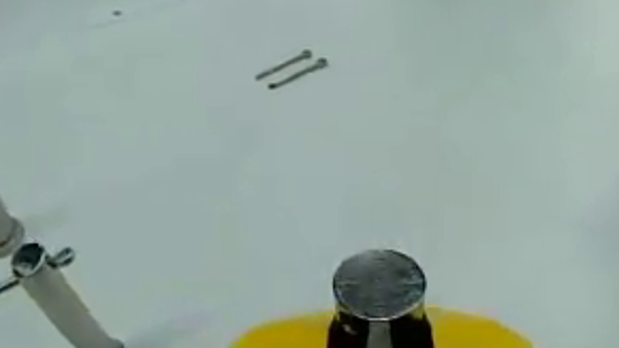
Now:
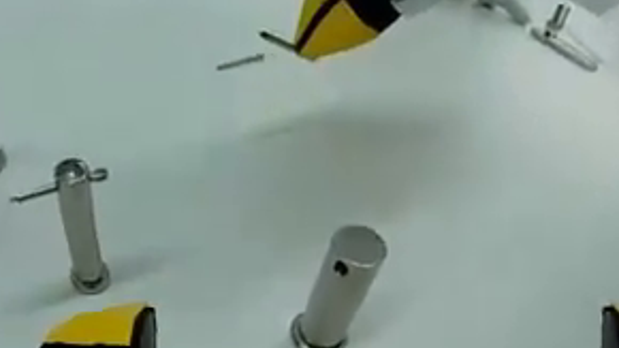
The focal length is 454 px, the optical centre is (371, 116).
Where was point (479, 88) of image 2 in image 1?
[566, 39]
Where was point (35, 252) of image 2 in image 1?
[53, 334]
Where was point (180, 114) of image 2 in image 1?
[213, 141]
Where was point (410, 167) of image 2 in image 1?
[496, 153]
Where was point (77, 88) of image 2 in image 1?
[101, 135]
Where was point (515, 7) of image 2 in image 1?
out of view
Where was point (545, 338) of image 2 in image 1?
out of view
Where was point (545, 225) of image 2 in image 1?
out of view
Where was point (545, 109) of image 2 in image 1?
out of view
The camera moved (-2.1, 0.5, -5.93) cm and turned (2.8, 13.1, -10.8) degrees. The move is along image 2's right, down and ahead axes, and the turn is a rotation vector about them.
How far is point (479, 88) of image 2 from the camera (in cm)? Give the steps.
In image 1: (566, 39)
Lens distortion: too large to triangulate
Depth ≈ 50.0 cm
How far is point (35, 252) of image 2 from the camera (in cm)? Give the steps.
In image 1: (53, 334)
Lens distortion: too large to triangulate
Depth ≈ 15.8 cm
